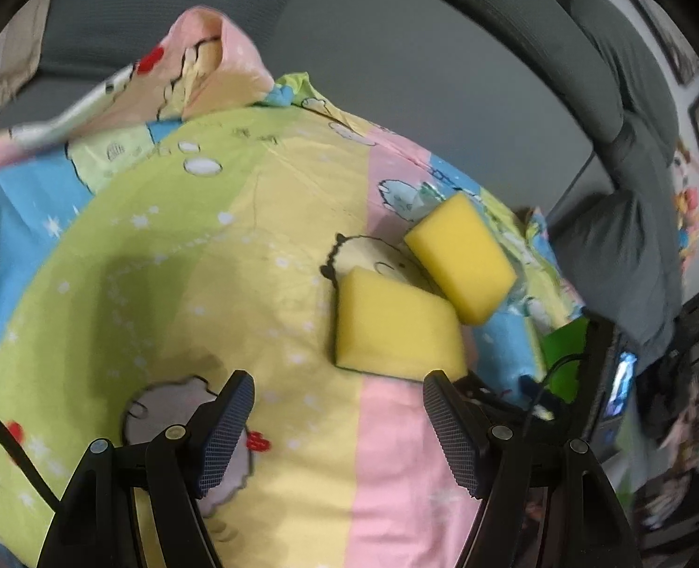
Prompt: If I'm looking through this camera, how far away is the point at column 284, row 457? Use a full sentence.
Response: The point at column 284, row 457 appears at a camera distance of 5.1 inches.

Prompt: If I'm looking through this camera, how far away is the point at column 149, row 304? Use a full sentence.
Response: The point at column 149, row 304 appears at a camera distance of 5.5 inches.

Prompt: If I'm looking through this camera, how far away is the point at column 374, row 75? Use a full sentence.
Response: The point at column 374, row 75 appears at a camera distance of 16.3 inches.

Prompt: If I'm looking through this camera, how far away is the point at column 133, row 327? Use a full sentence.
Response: The point at column 133, row 327 appears at a camera distance of 5.0 inches.

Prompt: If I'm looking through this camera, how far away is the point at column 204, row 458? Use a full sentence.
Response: The point at column 204, row 458 appears at a camera distance of 2.4 inches.

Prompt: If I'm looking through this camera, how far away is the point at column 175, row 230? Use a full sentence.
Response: The point at column 175, row 230 appears at a camera distance of 6.9 inches.

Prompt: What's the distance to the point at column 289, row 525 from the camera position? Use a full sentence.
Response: The depth of the point at column 289, row 525 is 4.2 inches.

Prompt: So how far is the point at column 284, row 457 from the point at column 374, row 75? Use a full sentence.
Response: The point at column 374, row 75 lies at a distance from the point at column 284, row 457 of about 21.6 inches.

